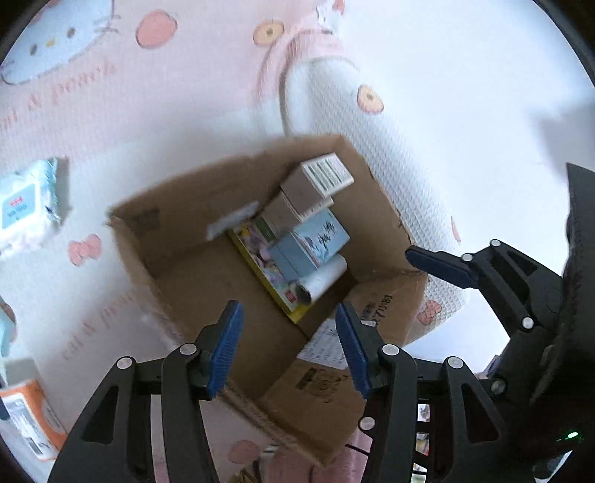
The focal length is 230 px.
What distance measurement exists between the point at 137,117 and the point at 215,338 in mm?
371

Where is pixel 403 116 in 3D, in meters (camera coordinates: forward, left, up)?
(0.305, -0.183, 0.220)

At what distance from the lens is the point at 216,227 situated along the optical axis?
0.905ft

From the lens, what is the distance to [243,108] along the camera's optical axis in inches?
14.93

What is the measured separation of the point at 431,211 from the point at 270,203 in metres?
0.24

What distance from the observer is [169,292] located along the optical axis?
25.2 centimetres

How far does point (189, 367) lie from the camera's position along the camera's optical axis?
0.218 feet

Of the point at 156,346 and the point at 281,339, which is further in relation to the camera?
the point at 281,339

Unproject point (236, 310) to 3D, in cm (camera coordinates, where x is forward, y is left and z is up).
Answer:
(10.5, 2.8, -3.0)

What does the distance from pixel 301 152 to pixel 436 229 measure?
23.6cm

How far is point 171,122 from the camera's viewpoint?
310mm

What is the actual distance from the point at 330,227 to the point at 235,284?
15.4 cm

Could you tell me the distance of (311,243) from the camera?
0.29 meters

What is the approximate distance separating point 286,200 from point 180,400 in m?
0.25

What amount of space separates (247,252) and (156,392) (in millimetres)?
255

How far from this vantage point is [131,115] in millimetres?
246

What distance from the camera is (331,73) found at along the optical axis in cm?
29.1

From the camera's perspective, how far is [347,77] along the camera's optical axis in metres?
0.29

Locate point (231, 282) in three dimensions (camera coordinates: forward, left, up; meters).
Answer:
(0.301, 0.084, -0.047)
